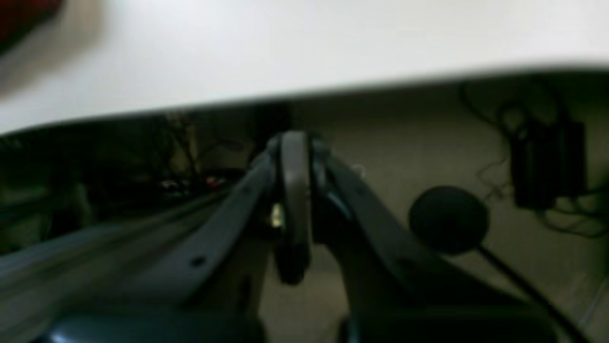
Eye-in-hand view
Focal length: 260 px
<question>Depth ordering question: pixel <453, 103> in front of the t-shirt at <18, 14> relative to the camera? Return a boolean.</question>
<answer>false</answer>
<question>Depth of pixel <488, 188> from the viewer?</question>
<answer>From where the picture was taken, pixel <488, 188> is about 61.9 centimeters away.</answer>
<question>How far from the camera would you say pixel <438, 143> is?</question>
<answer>Looking through the camera, pixel <438, 143> is about 62.7 centimeters away.</answer>
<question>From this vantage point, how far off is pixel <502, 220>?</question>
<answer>The camera is separated from pixel <502, 220> by 62.2 centimeters.</answer>
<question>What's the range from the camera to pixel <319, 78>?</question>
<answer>Looking through the camera, pixel <319, 78> is about 11.8 centimeters away.</answer>
